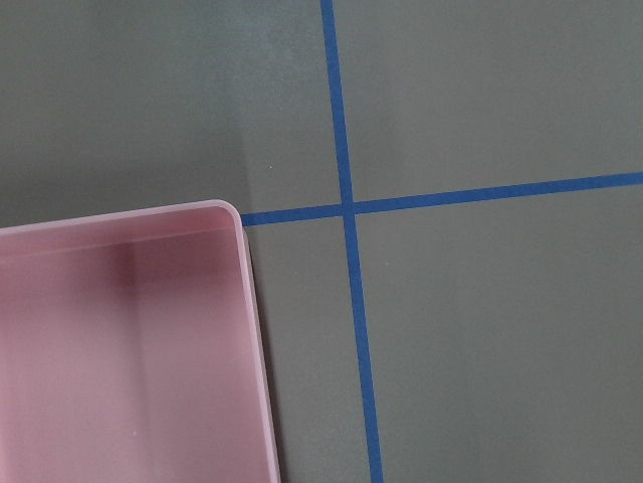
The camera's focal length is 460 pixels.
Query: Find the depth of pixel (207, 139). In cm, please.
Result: around 38.5cm
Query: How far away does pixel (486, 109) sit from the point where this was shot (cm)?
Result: around 39.4cm
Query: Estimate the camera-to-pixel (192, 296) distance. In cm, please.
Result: around 37.9cm
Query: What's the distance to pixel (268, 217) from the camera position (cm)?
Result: around 38.5cm
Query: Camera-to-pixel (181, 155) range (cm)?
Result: around 38.4cm
